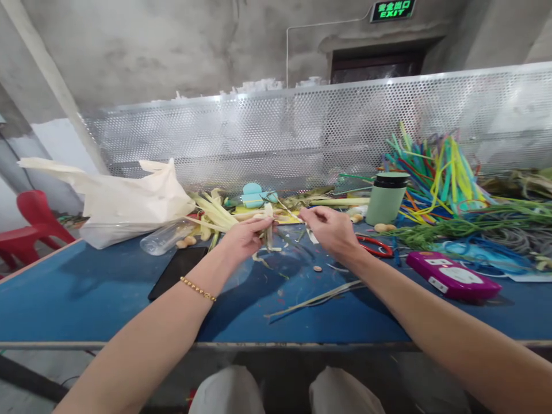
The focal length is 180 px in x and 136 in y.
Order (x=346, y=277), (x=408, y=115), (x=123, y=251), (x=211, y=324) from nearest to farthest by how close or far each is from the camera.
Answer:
(x=211, y=324) → (x=346, y=277) → (x=123, y=251) → (x=408, y=115)

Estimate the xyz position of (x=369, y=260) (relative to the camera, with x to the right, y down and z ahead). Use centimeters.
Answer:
(12.3, 9.5, 26.1)

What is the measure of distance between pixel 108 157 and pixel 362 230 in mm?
941

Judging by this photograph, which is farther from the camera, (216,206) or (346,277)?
(216,206)

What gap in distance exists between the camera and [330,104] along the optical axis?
0.693 meters

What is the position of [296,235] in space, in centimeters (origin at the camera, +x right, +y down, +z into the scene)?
(5.2, 10.2, 49.9)

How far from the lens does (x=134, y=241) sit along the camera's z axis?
49.0 cm

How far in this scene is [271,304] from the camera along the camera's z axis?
0.277 metres

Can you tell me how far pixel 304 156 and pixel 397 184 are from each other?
41.7cm

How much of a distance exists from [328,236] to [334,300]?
0.134 metres

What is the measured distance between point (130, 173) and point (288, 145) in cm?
66.4

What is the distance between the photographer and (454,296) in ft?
1.002

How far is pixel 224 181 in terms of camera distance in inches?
33.82

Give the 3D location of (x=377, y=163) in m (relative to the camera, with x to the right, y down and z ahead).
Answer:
(0.375, -0.219, 0.745)

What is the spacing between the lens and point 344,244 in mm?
270

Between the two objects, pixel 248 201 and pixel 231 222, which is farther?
pixel 248 201

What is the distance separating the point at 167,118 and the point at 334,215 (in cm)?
69.0

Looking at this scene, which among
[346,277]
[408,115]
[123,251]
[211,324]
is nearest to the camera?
[211,324]

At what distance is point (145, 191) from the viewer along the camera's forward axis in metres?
0.323

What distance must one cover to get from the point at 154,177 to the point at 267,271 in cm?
33.1

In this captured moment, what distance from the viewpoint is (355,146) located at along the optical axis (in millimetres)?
725

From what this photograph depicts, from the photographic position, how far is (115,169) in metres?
0.631

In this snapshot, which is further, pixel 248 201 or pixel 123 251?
pixel 248 201
